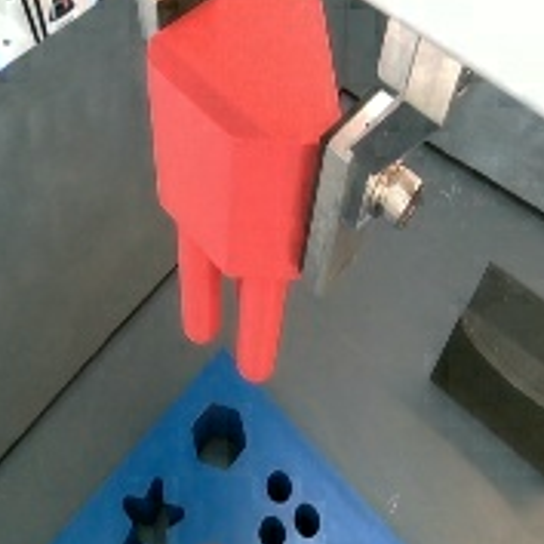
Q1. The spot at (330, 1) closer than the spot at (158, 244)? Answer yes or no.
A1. No

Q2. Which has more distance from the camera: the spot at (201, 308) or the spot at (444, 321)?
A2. The spot at (444, 321)

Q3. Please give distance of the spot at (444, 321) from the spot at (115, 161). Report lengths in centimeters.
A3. ~35.0 centimetres

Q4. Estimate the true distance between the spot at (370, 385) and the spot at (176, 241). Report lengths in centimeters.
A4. ~22.3 centimetres

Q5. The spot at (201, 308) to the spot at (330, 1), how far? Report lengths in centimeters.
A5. ~54.2 centimetres

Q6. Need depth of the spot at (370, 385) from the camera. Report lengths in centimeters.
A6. ~46.2 centimetres

